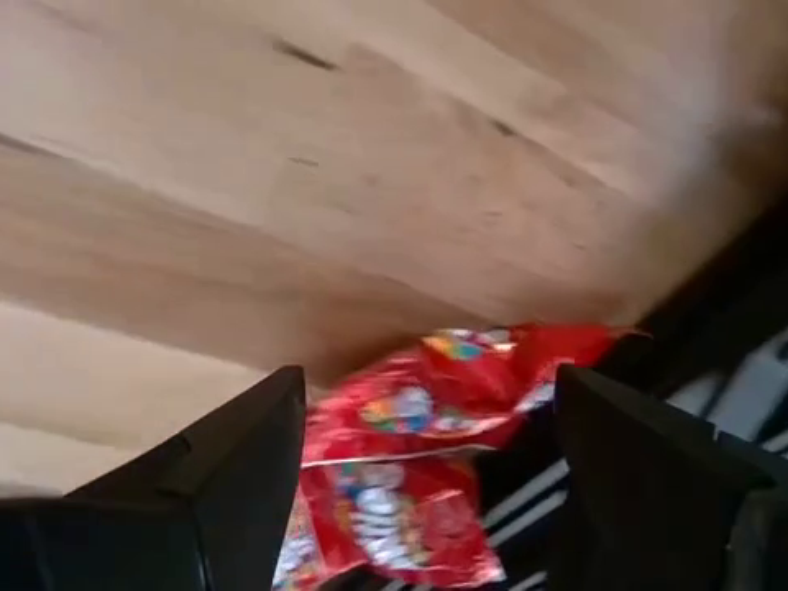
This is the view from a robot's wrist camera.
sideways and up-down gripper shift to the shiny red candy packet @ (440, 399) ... Right 0.3 cm, down 1.5 cm
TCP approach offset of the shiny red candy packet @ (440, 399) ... 2.0 cm
